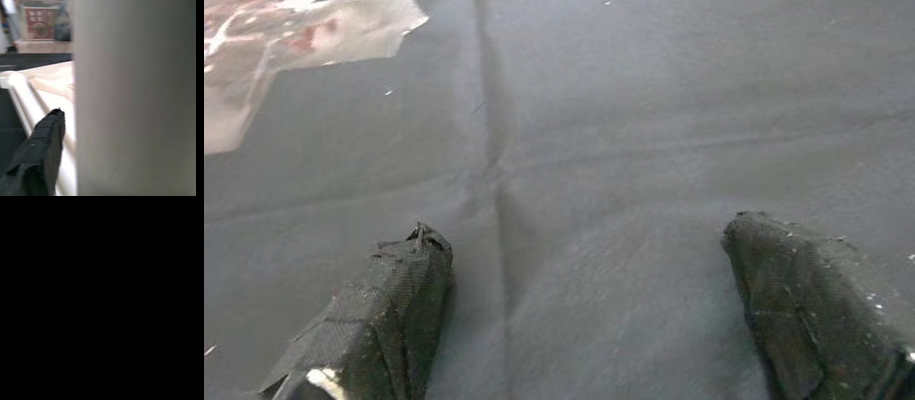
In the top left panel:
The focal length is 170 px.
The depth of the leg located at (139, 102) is 5.1 cm.
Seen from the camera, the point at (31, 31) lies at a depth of 91.4 cm.
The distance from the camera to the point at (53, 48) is 94.5 cm.
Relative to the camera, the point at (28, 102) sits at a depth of 34.2 cm.
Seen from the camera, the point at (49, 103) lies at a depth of 34.7 cm.
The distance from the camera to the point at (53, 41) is 93.6 cm.
